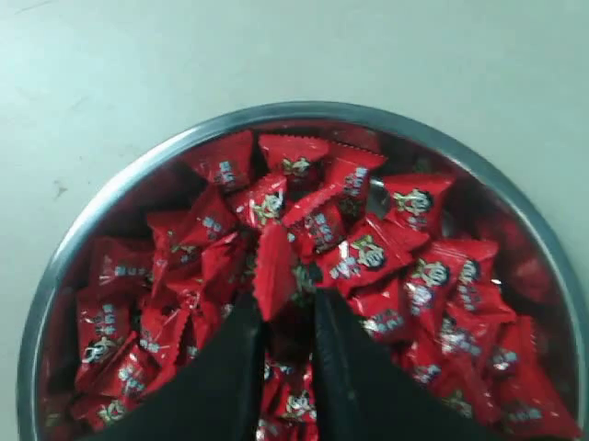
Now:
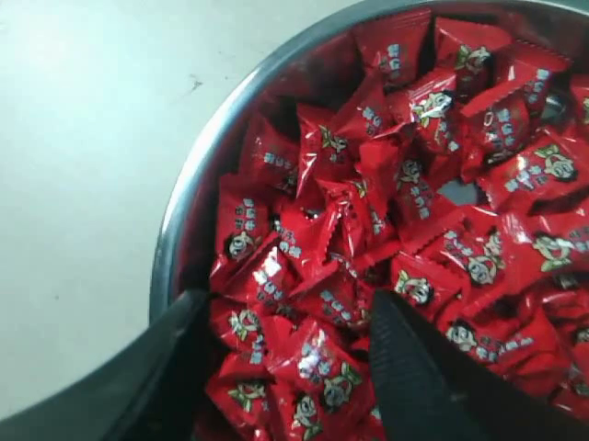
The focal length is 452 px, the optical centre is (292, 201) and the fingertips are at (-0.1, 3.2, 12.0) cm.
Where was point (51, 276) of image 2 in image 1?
out of view
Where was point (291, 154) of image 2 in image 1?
[144, 260]
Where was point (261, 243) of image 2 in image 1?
[123, 343]
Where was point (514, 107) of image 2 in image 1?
[329, 211]
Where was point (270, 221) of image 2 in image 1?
[131, 320]
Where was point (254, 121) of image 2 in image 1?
[100, 244]
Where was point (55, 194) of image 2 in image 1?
out of view
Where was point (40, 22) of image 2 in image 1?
out of view
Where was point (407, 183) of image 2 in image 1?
[249, 275]
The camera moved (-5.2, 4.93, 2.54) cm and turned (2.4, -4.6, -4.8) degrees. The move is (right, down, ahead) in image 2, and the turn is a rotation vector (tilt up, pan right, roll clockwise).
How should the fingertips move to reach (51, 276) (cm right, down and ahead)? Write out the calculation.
Same point in image 1: out of view, so can't triangulate
Depth by eye ≈ 20.5 cm
Right of the camera = (x - centre x) · depth / focal length = (51 - 292) · 20.5 / 452 = -10.9 cm
Down from the camera = (y - centre y) · depth / focal length = (276 - 201) · 20.5 / 452 = 3.4 cm
Offset = (right, down, depth) - fingertips = (-10.9, 3.4, 20.5) - (-0.1, 3.2, 12.0) = (-10.8, 0.2, 8.5) cm
Between the fingers? no
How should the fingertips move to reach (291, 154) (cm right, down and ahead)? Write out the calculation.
Same point in image 1: (144, 260)
Lens distortion: small
With the camera's turn undone = (144, 260) rotated by (-2.4, 4.6, 4.8) degrees = (177, 267)
Disparity in x = 177 - 291 = -114 px
Pixels from centre = 177 - 292 = -115 px
Depth = (focal length · move right - pixels from centre · move ahead) / disparity = (452 · (-5.2) - (-115) · 2.54) / (-114) = (-2350.4 - (-292.1)) / (-114) = -2058.3 / (-114) = 18.1 cm
Right of the camera = (x - centre x) · depth / focal length = (291 - 292) · 18.1 / 452 = 0.0 cm
Down from the camera = (y - centre y) · depth / focal length = (154 - 201) · 18.1 / 452 = -1.9 cm
Offset = (right, down, depth) - fingertips = (0.0, -1.9, 18.1) - (-0.1, 3.2, 12.0) = (0.1, -5.1, 6.1) cm
Between the fingers? no
